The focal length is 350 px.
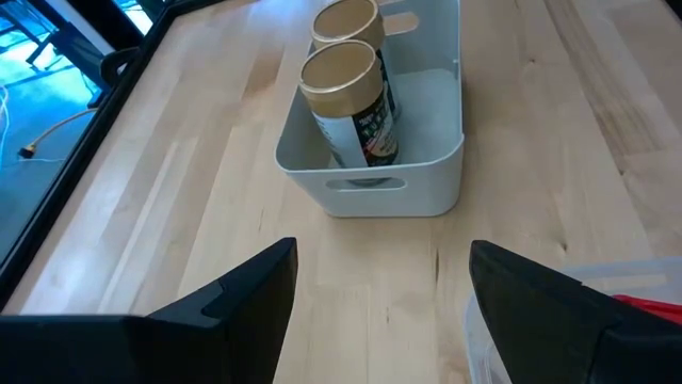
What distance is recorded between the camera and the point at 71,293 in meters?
0.370

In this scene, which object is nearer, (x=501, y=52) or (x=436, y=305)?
(x=436, y=305)

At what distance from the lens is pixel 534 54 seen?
1.135ft

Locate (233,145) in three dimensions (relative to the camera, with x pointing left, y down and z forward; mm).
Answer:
(133, -61, 417)

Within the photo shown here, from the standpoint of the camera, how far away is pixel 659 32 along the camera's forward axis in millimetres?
314

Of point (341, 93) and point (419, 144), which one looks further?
point (419, 144)

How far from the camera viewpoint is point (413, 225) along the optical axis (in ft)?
0.941

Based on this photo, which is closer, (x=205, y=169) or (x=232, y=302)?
(x=232, y=302)

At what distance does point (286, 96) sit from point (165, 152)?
17.7 centimetres

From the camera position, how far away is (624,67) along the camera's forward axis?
0.304 metres

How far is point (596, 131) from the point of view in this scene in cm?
28.0

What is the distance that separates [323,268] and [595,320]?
243 mm

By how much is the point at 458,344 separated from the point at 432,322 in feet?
0.071

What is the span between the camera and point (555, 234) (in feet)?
0.813

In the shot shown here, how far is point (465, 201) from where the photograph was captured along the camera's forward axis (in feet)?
0.933

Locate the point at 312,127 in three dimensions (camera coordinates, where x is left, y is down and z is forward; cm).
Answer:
(2.8, -6.2, 31.4)

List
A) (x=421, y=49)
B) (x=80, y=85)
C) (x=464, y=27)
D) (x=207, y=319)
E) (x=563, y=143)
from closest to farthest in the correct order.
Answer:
(x=207, y=319)
(x=563, y=143)
(x=421, y=49)
(x=464, y=27)
(x=80, y=85)

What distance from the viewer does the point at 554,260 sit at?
238 millimetres

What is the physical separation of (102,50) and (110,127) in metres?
1.044

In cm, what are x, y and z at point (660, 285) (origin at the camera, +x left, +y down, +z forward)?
(-19.7, 5.5, 21.2)

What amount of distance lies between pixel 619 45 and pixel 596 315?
373 mm

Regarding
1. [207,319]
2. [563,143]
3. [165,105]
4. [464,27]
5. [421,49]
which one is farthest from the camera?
[165,105]

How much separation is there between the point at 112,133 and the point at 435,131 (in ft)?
1.595
